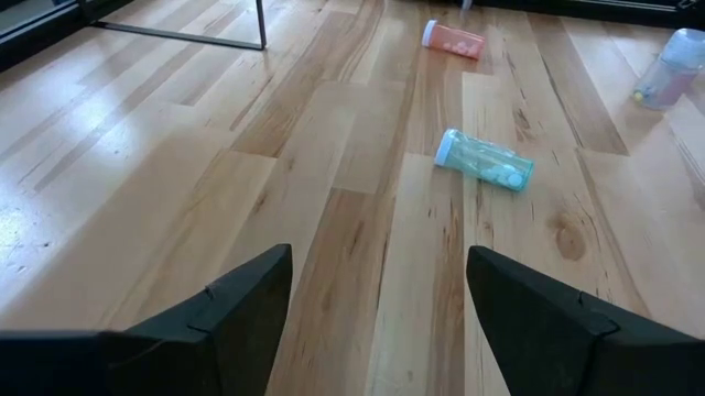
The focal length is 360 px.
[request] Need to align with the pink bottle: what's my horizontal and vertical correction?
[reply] right 95 mm, up 88 mm
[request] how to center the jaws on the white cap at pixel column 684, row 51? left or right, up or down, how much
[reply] right 261 mm, up 72 mm
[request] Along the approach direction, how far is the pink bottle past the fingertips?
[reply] approx. 319 mm
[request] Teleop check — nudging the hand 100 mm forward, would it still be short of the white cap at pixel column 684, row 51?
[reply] yep
